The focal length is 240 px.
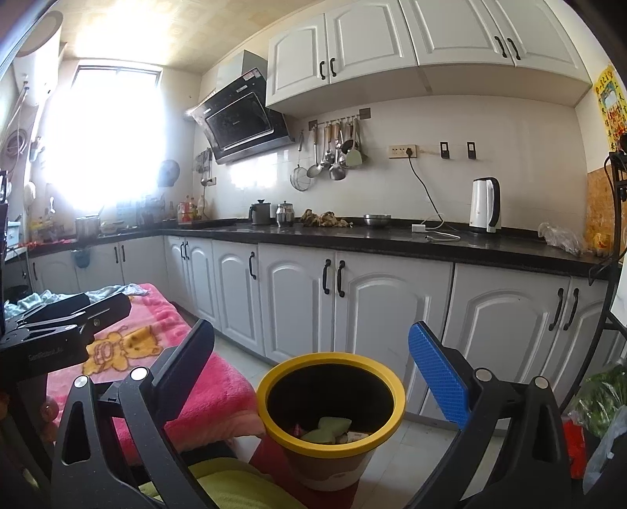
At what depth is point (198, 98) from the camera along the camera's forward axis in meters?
2.233

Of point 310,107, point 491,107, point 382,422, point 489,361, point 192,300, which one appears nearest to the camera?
point 382,422

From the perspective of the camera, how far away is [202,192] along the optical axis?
2.259m

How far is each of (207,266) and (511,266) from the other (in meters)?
1.443

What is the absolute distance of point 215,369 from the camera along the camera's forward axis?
36.4cm

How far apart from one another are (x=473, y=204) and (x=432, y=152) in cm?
36.1

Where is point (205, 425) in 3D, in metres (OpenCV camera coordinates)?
(-0.151, 0.238, 0.255)

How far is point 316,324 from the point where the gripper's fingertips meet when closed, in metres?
0.814

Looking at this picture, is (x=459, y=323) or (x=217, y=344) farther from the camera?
(x=217, y=344)

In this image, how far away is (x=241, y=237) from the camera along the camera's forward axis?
107.7 centimetres

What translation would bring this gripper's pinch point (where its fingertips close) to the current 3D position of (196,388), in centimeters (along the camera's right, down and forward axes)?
(-18.4, 17.3, 18.1)

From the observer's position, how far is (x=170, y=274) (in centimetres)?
175.3

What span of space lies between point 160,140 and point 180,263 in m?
1.514

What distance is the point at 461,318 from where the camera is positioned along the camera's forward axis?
1.905 ft

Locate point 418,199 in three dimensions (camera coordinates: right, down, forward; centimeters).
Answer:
(54.0, -29.2, 110.9)

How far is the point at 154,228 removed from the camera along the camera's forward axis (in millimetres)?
1730

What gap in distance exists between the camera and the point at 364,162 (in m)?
1.252

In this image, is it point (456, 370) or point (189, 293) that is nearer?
point (456, 370)

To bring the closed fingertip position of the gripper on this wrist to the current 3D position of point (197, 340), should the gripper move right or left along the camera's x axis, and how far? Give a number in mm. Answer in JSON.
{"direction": "left", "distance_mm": 54}

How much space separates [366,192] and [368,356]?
0.868 m

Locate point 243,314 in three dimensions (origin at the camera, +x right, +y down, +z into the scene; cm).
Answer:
(-35.3, 29.9, 119.6)

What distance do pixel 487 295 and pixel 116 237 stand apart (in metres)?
2.178

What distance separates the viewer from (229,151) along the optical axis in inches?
69.83

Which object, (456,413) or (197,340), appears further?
(197,340)

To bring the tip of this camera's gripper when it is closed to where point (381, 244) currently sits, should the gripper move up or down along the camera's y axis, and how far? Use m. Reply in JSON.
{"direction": "up", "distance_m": 0.073}

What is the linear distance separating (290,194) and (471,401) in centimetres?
161.8

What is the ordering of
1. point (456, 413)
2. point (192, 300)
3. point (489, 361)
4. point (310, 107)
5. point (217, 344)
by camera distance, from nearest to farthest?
point (456, 413) < point (489, 361) < point (310, 107) < point (217, 344) < point (192, 300)
